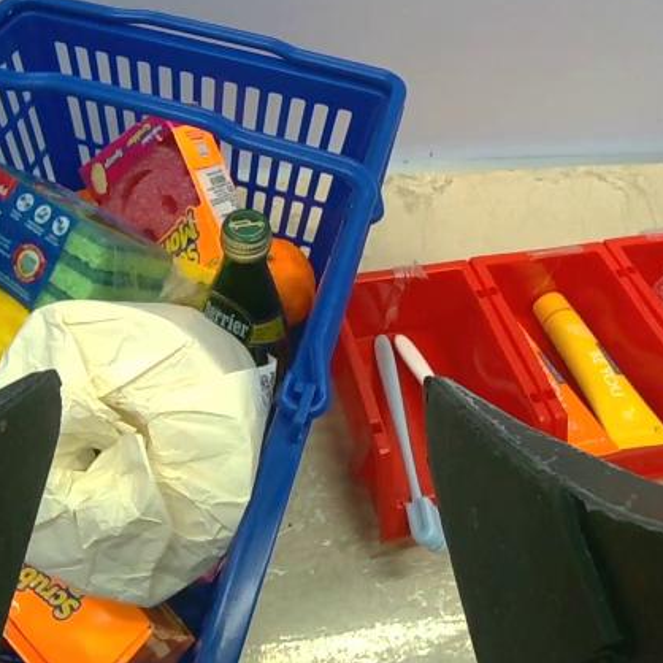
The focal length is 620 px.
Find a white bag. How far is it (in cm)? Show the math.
Pixel: (148, 489)
Edge pixels: (88, 593), (145, 305)
Apparent span = √((145 - 88)² + (593 - 305)²) = 294 px
Actual span ≈ 10.9 cm
Distance = focal length × actual span / apparent span = 620 × 10.9 / 294 = 23.0 cm
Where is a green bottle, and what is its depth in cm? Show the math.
Pixel: (243, 303)
Edge pixels: (206, 302), (277, 291)
Apparent span = √((277 - 206)² + (302 - 291)²) = 72 px
Actual span ≈ 4.3 cm
Distance = focal length × actual span / apparent span = 620 × 4.3 / 72 = 37.0 cm
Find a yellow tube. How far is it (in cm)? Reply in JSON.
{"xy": [624, 414], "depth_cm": 44.0}
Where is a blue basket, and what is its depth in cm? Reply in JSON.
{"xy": [303, 124], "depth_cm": 43.1}
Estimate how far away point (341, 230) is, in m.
0.303
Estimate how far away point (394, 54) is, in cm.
58.7
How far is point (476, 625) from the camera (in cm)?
11.0
